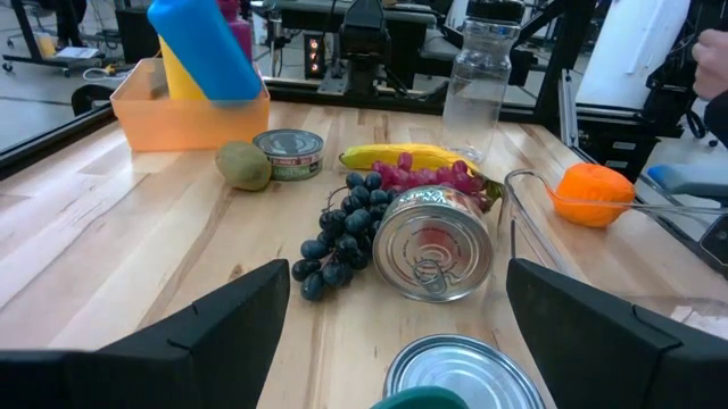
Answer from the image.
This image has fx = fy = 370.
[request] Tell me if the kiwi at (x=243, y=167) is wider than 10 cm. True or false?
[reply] false
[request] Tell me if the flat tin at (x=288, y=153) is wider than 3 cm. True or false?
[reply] true
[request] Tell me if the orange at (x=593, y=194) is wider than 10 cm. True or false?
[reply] false
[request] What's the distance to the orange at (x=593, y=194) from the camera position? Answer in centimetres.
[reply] approx. 38.4 cm
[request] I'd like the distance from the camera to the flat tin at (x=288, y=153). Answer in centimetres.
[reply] approx. 41.5 cm
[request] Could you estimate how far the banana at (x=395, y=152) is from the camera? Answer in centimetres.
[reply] approx. 46.0 cm
